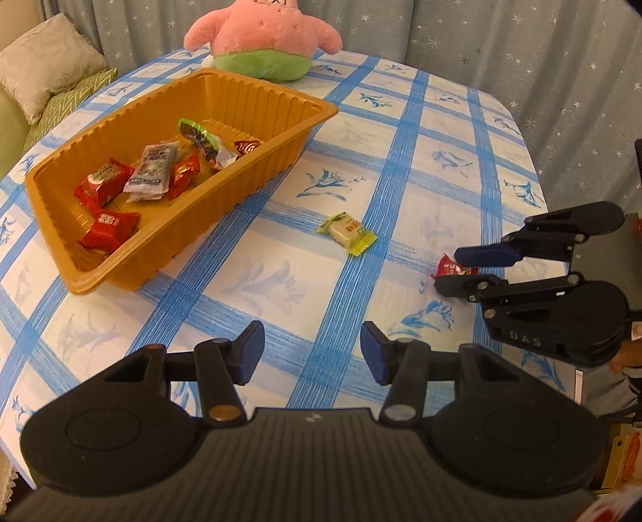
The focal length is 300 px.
Tell me the distance from the viewpoint to the spot at pixel (248, 465). No need to be exact. About 0.04 metres.
Let me know the depth of the spot at pixel (181, 461). No need to be exact. About 0.04 metres.
Give me the range from the camera to the spot at pixel (173, 21). No need to be exact. About 0.66 metres.
